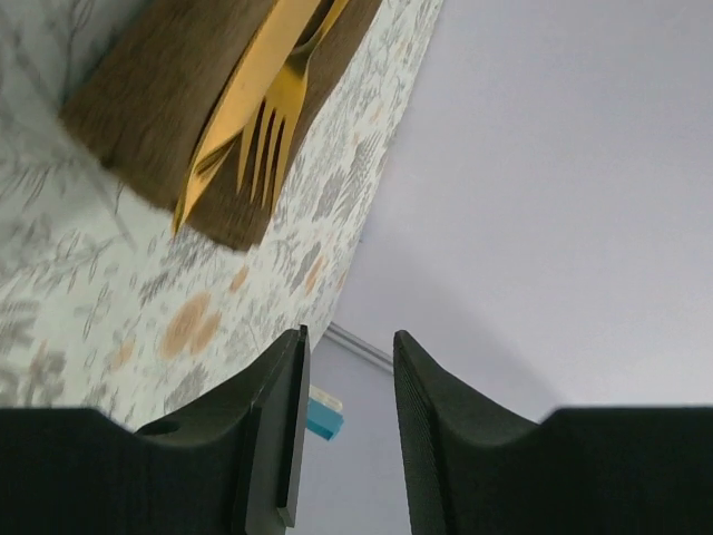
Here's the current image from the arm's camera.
Need the left-right offset of the gold fork wrt the fingertips. Measure in millimeters. Count right as positive.
-25
How much farther forward along the approach axis is the gold fork than the fingertips in millimeters?
61
